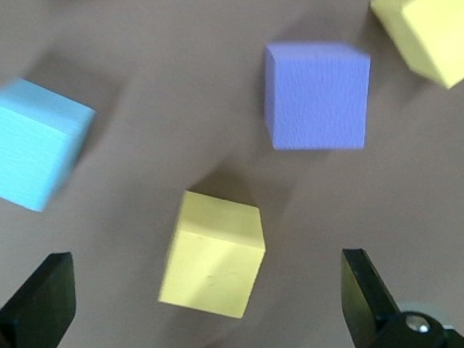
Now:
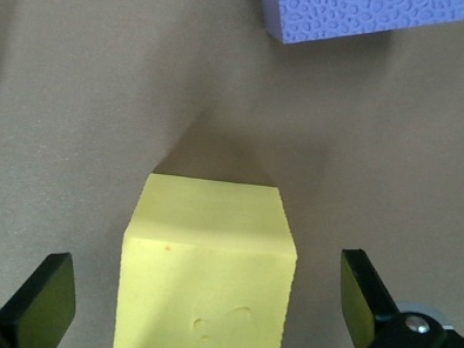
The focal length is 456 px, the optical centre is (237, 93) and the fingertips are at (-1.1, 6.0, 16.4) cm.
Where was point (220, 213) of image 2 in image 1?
[226, 221]
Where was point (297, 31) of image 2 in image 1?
[280, 143]
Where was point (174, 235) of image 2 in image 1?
[202, 231]
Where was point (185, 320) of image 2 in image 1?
[202, 275]
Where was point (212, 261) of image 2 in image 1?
[221, 247]
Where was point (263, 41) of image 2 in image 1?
[260, 127]
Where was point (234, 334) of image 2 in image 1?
[227, 285]
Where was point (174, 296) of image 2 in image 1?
[198, 263]
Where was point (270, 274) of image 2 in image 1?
[250, 257]
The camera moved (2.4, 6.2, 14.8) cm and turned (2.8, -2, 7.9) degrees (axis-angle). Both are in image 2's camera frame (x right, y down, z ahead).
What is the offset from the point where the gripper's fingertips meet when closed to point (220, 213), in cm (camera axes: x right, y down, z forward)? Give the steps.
Same point in image 1: (226, 221)
Lens distortion: small
With the camera's turn undone = (226, 221) rotated by (-2.8, 2, -7.9) degrees = (261, 245)
Shift in x = 261 − 220 = 41 px
Pixels from centre = 261 − 237 = 24 px
Depth = (focal length × move right − pixels from centre × move ahead) ÷ shift = (456 × 2.4 − 24 × 14.8) ÷ 41 = (1094.4 − 355.2) ÷ 41 = 739.2 ÷ 41 = 18.0 cm
Right of the camera = (x − centre x) × depth ÷ focal length = (220 − 237) × 18.0 ÷ 456 = -0.7 cm
Down from the camera = (y − centre y) × depth ÷ focal length = (213 − 93) × 18.0 ÷ 456 = 4.7 cm
From the fingertips = (right, down, depth) − fingertips = (-0.7, 4.7, 18.0) − (-1.1, 6.0, 16.4) = (0.4, -1.3, 1.6) cm
Would closing now pinch that exact spot? no
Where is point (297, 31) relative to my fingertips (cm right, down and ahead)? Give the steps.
Same point in image 1: (280, 143)
Lens distortion: small
With the camera's turn undone = (280, 143) rotated by (-2.8, 2, -7.9) degrees = (304, 158)
Shift in y = 158 − 31 = 127 px
Pixels from centre = 158 − 93 = 65 px
Depth = (focal length × move down − pixels from centre × move ahead) ÷ shift = (456 × 6.2 − 65 × 14.8) ÷ 127 = (2827.2 − 962) ÷ 127 = 1865.2 ÷ 127 = 14.7 cm
Right of the camera = (x − centre x) × depth ÷ focal length = (297 − 237) × 14.7 ÷ 456 = 1.9 cm
Down from the camera = (y − centre y) × depth ÷ focal length = (31 − 93) × 14.7 ÷ 456 = -2.0 cm
From the fingertips = (right, down, depth) − fingertips = (1.9, -2.0, 14.7) − (-1.1, 6.0, 16.4) = (3.0, -8.0, -1.7) cm
Would closing now pinch that exact spot? no
